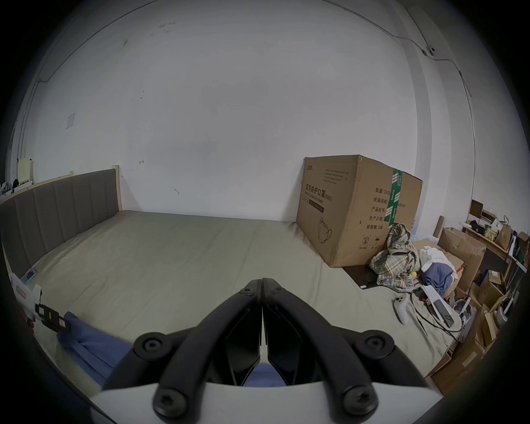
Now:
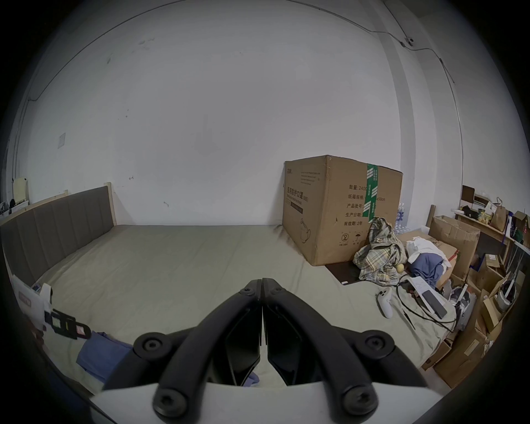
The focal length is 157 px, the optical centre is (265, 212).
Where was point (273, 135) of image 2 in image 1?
[295, 129]
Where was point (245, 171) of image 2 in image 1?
[263, 163]
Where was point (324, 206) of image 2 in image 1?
[350, 207]
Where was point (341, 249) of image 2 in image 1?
[359, 252]
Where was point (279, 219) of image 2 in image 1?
[294, 216]
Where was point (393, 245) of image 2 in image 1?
[410, 252]
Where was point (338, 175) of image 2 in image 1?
[366, 176]
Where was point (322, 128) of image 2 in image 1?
[343, 128]
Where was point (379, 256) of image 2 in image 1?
[397, 262]
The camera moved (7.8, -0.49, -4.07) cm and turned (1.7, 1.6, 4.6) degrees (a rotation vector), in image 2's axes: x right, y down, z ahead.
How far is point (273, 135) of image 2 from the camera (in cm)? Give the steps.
Same point in image 1: (295, 129)
Lens distortion: too large to triangulate
Depth ≈ 108.0 cm
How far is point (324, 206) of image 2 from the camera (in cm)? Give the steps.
Same point in image 1: (350, 207)
Lens distortion: too large to triangulate
Depth ≈ 62.0 cm
